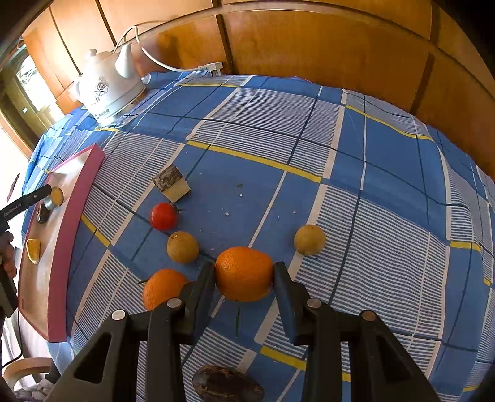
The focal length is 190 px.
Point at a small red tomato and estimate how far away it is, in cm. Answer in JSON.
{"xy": [163, 216], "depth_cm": 15.4}
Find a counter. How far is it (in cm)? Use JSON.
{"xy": [387, 154], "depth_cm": 17.2}
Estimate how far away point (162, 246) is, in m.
0.162
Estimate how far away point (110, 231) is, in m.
0.176
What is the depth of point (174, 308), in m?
0.072
